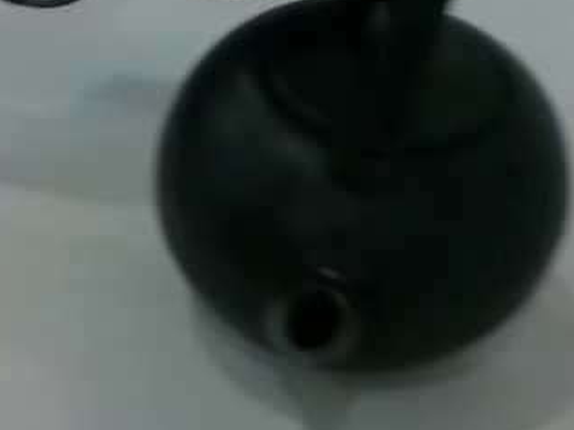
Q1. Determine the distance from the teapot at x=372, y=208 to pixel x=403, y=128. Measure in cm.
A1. 2.4 cm.

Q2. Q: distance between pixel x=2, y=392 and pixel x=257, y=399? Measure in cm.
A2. 7.6 cm.

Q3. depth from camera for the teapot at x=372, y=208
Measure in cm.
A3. 29.3 cm.

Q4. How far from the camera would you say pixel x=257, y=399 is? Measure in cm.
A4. 33.6 cm.

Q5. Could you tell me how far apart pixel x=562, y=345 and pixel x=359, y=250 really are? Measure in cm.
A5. 11.1 cm.

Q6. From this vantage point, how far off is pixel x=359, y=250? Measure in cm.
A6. 29.3 cm.

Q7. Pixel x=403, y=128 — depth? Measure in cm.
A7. 29.7 cm.

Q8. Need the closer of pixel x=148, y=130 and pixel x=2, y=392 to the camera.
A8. Pixel x=2, y=392.

